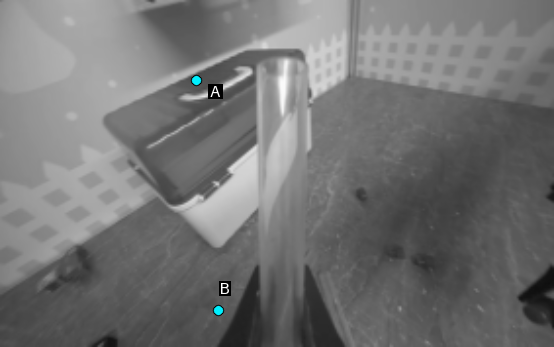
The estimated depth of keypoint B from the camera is 0.276 m.
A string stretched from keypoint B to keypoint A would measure 0.344 m.
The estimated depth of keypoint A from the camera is 0.338 m.
